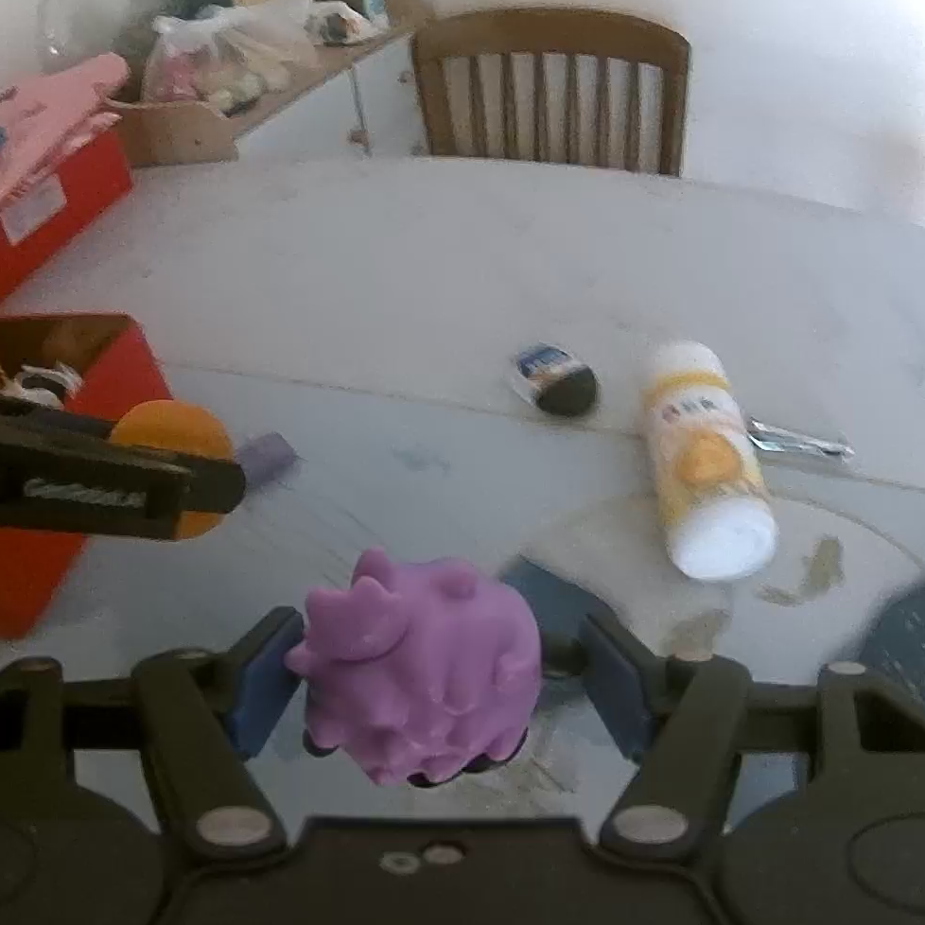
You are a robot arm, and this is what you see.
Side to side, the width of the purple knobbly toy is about 45 mm.
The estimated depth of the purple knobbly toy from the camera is 111 mm.
